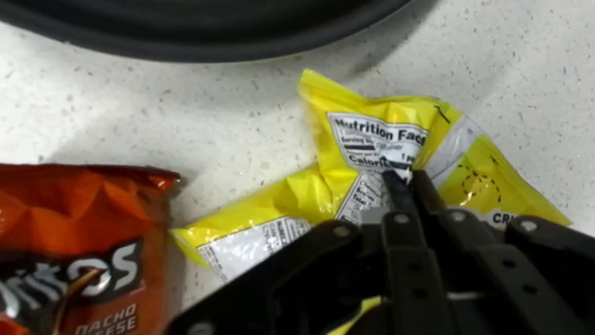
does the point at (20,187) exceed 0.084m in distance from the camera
yep
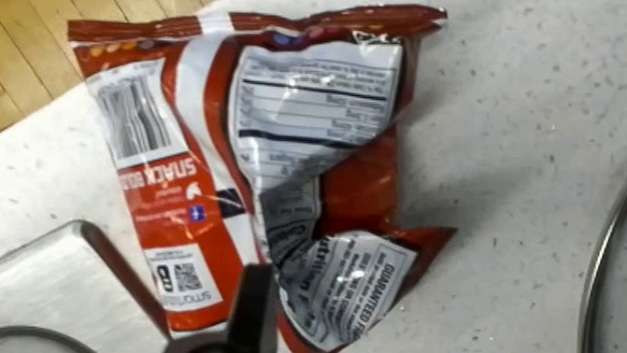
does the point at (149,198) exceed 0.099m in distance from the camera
yep
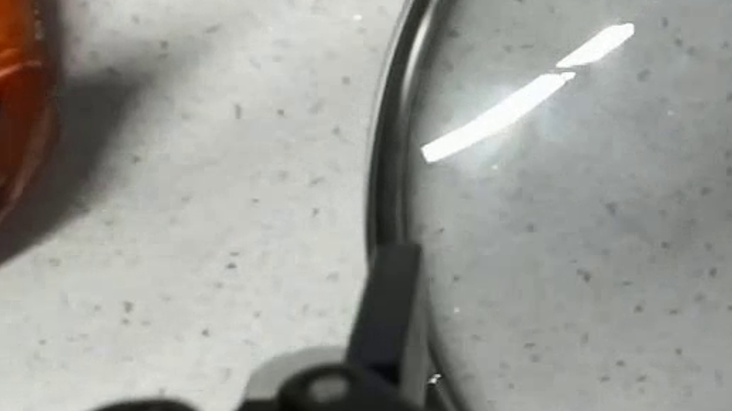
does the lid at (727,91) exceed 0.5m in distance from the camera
nope
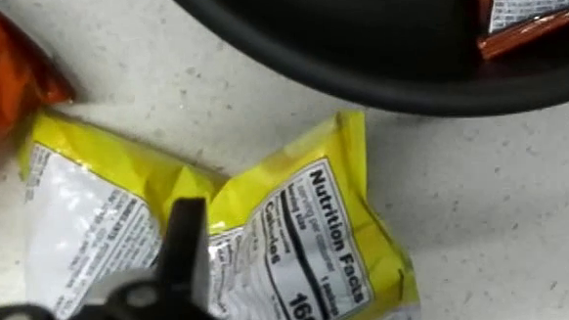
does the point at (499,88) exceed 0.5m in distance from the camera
nope
